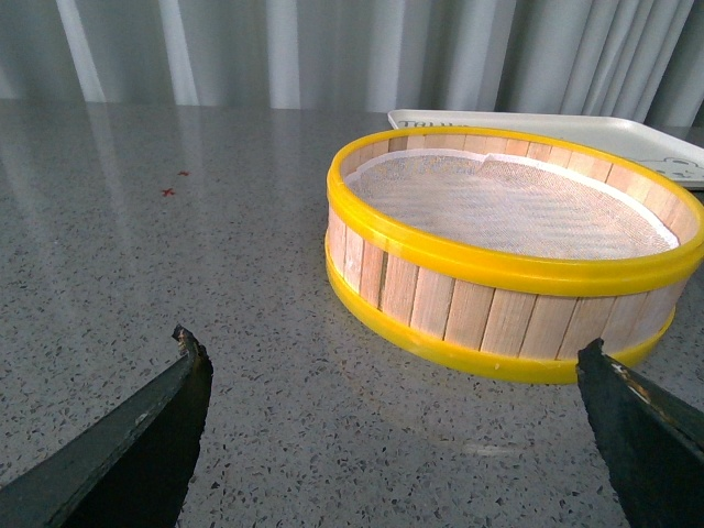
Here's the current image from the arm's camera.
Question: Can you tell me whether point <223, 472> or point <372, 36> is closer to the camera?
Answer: Point <223, 472>.

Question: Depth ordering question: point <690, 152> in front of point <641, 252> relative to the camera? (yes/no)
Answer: No.

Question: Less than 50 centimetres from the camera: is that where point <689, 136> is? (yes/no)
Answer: No.

